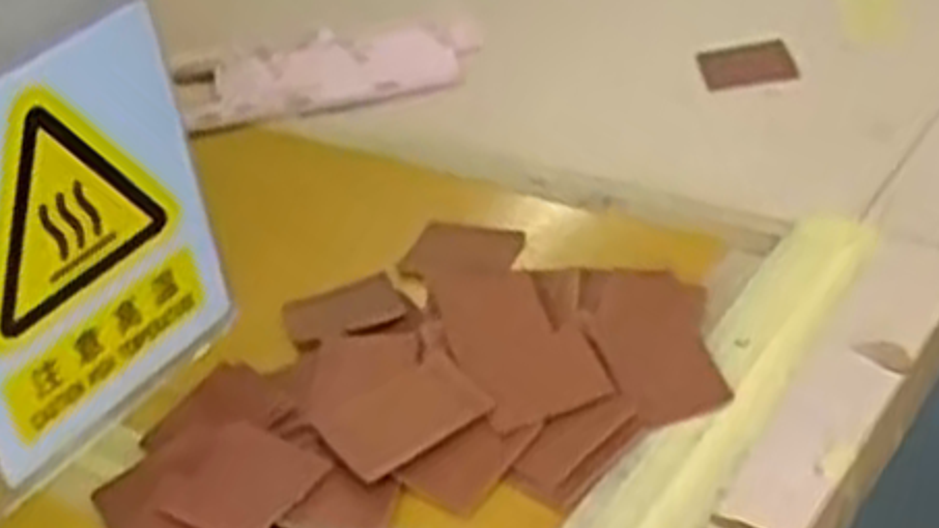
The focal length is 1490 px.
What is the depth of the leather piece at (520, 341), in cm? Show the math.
Edge pixels: (469, 269), (555, 417)
Physical size ≈ 5.5 cm
Size in pixels = sqrt((555 - 469)^2 + (417 - 269)^2) = 171 px
Depth = focal length * physical size / size in pixels = 1490 * 5.5 / 171 = 47.9 cm
